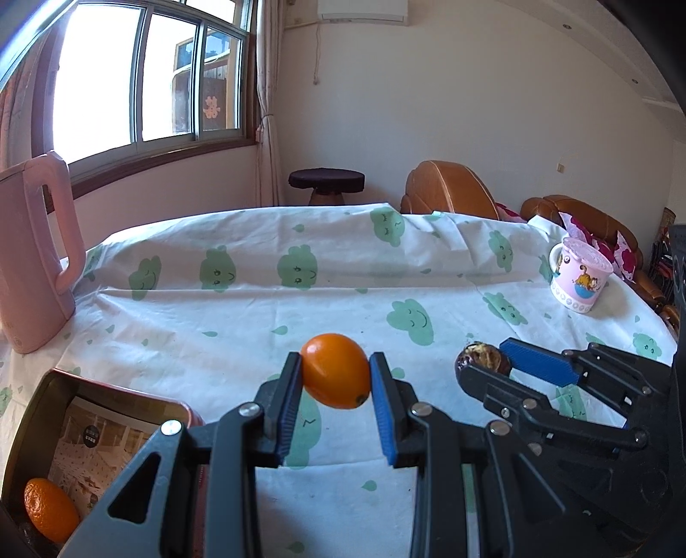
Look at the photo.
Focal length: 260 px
**What's the z-distance of the surface at (244, 278) from the camera (metres)?**
0.3 m.

**What depth would a depth sensor at the camera report for the surface at (188, 161) (metres)?**
1.2 m.

**If you measured from the camera, how much farther would the surface at (375, 119) be than the surface at (216, 186) (metres)?**
0.4 m.

**camera to the surface at (225, 180) distance pls
Use metres.**
1.6 m.

